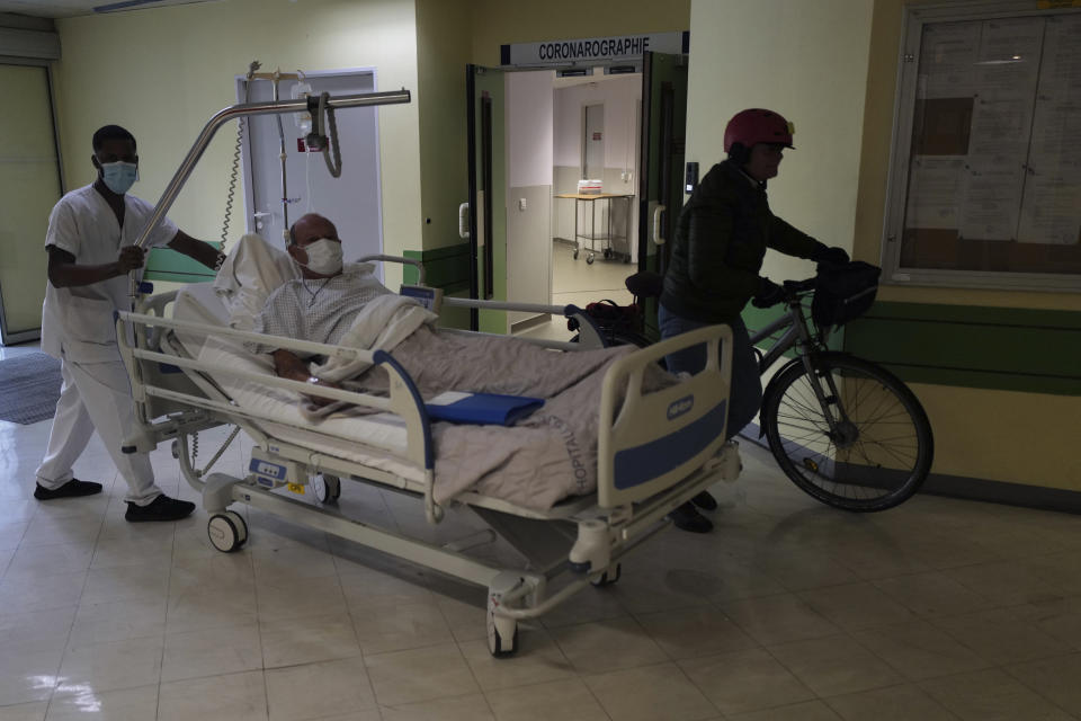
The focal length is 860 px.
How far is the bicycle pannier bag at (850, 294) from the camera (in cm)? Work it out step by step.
Endpoints: (813, 294), (877, 294)
Physical size ≈ 24.8 cm
Apparent size = 877 - 813 = 64 px
Distance from the camera = focal length * physical size / apparent size = 860 * 24.8 / 64 = 333.2 cm
